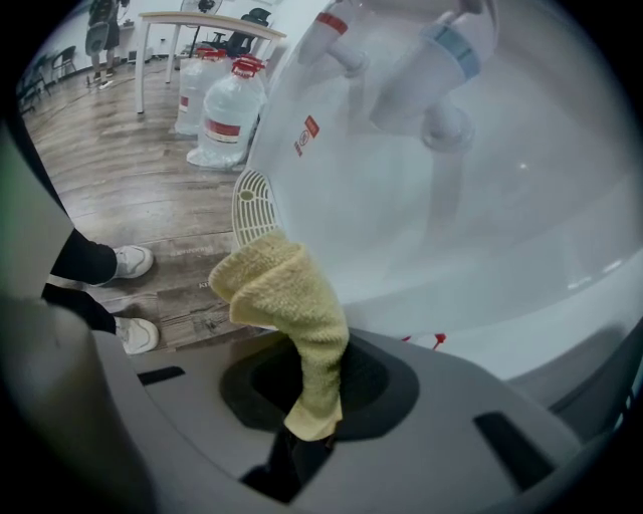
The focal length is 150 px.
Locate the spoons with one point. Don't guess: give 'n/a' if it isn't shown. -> n/a
Distance of the yellow terry cloth located at [286, 301] relative to the spot at [313, 294]? Don't guess: give 'n/a' if it isn't shown. -> around 0.5 in
